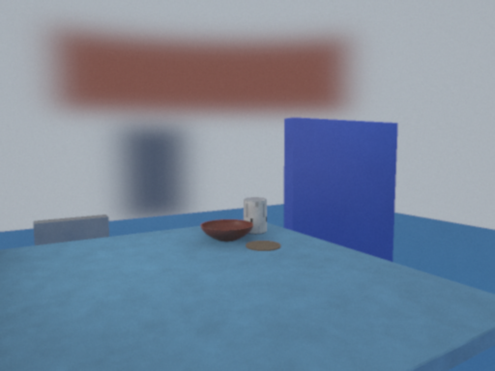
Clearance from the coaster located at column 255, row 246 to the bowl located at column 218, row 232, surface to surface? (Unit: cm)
2.5 centimeters
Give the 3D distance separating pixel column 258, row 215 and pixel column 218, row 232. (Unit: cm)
17.4 centimeters
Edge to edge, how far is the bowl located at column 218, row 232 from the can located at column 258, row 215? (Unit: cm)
0.9 centimeters
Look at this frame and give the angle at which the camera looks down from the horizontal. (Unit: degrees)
6°
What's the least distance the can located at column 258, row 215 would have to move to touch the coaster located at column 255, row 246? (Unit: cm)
8.6 centimeters
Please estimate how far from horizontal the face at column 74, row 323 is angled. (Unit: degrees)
0°
